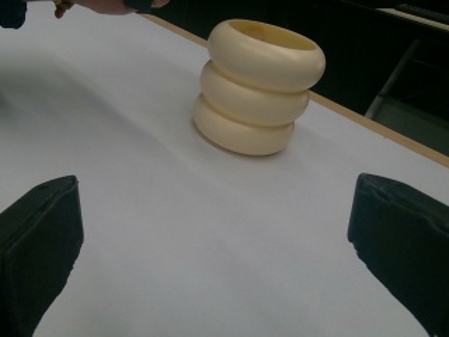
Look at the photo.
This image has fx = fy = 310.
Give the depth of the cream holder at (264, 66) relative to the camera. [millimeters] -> Approx. 232mm.
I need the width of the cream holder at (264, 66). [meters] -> Approx. 0.096m.
